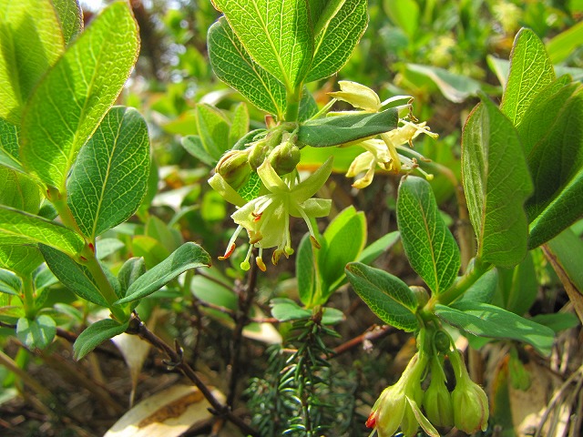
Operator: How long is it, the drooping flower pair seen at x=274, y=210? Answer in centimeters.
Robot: roughly 2 cm
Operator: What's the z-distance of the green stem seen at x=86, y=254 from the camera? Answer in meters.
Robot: roughly 0.13 m
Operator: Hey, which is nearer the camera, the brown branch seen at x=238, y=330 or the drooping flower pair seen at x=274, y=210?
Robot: the drooping flower pair
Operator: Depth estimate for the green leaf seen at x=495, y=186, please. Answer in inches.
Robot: roughly 5 in
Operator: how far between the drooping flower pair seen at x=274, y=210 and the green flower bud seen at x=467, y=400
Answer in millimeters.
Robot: roughly 41 mm
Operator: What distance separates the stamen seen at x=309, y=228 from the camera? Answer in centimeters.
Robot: roughly 12 cm
